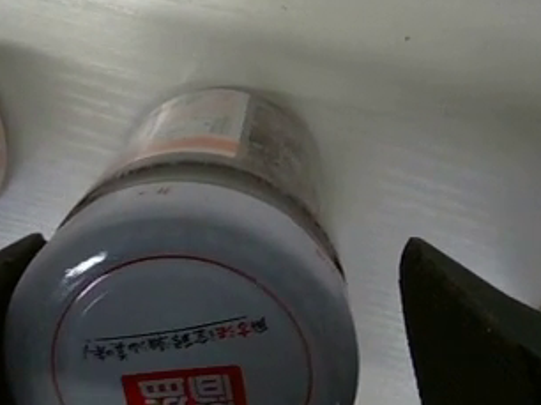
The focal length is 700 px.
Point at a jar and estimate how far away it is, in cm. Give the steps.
Pixel: (182, 338)
Edges: (5, 344), (341, 272)
Size in pixels = √((341 − 5)² + (344 − 272)²) = 344 px
Physical size ≈ 5.8 cm
Distance = focal length × physical size ÷ size in pixels = 700 × 5.8 ÷ 344 = 11.8 cm
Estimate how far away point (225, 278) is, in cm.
10.9
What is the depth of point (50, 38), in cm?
19.5
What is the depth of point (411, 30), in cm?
19.0
